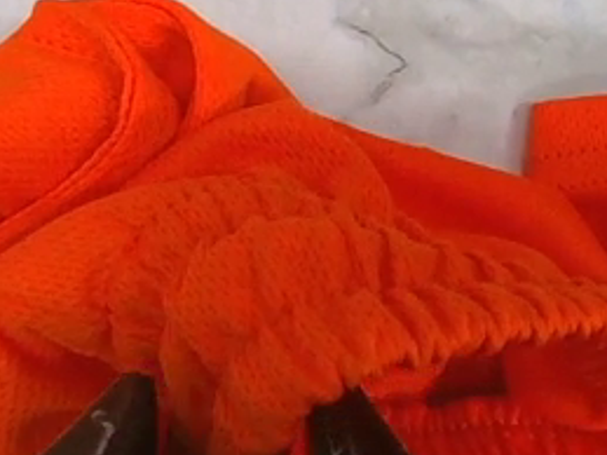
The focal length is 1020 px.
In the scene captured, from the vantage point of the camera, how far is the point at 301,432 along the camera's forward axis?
12.7 cm

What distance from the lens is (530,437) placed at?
0.591 feet

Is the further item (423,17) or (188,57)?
(423,17)

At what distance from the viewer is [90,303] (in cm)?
14.1

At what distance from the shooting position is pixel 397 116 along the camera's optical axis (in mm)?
219

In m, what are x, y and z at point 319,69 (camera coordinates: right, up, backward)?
(0.003, 0.033, -0.214)

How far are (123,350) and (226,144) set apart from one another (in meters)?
0.042

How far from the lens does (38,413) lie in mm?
148

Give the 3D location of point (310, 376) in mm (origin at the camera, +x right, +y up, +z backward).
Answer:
(1, -18, -123)

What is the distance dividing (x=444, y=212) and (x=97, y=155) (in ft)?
0.212

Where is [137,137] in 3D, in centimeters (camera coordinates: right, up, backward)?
(-2.8, 1.5, -16.9)

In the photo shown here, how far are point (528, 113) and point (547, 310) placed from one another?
0.301 ft

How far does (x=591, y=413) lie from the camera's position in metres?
0.179

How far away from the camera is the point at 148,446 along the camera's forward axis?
0.421ft

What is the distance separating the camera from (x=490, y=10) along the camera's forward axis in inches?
8.65

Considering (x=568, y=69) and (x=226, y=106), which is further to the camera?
(x=568, y=69)

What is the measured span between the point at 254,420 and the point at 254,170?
48 mm

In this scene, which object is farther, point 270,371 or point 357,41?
point 357,41

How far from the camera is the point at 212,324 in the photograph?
0.130m

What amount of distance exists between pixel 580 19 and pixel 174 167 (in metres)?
0.106

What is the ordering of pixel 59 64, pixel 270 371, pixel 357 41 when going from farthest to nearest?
pixel 357 41 > pixel 59 64 > pixel 270 371

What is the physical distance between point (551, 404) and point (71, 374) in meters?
0.086

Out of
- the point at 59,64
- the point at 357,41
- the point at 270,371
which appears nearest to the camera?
the point at 270,371
